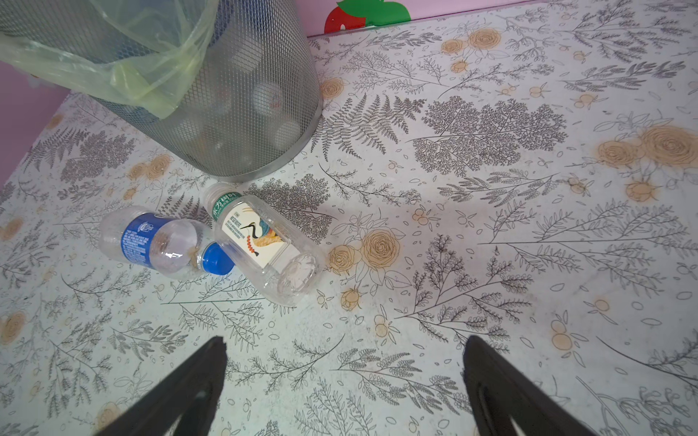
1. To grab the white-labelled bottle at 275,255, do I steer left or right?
Left
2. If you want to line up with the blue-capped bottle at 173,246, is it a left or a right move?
Left
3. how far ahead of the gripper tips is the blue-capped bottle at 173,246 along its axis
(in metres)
0.151 m
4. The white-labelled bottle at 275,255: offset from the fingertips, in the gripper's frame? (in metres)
0.054 m to the left, 0.031 m down, 0.101 m forward
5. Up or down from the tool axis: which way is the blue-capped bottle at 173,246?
Down
